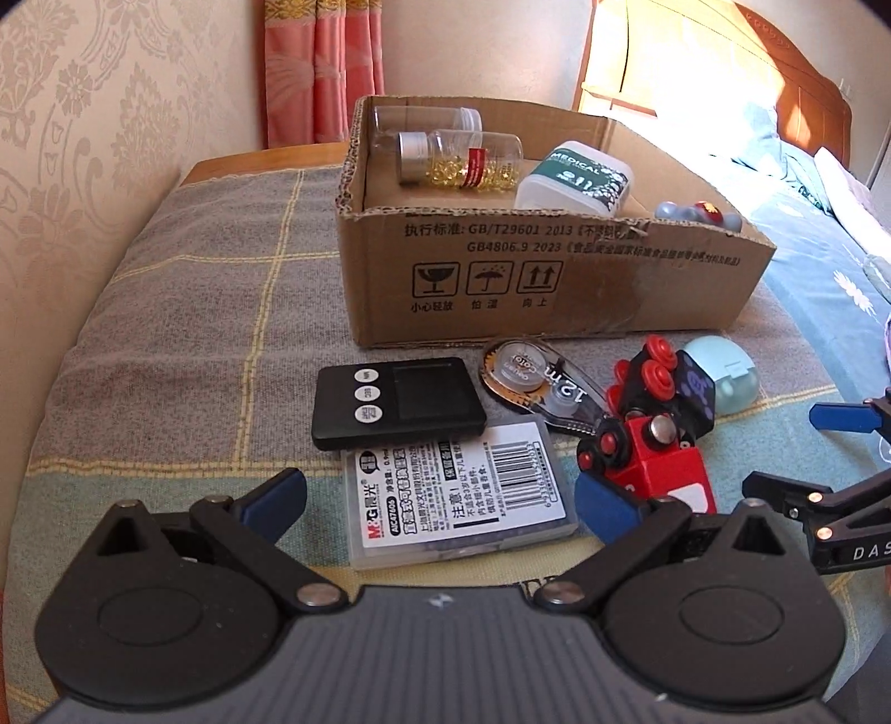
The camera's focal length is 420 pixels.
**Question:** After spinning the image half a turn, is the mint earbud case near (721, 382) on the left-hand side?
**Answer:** yes

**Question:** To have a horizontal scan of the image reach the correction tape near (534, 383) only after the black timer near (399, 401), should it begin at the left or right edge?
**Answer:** left

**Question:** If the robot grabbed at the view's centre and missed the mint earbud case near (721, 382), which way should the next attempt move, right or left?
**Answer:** right

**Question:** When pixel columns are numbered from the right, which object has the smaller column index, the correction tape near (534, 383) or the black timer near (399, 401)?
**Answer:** the correction tape

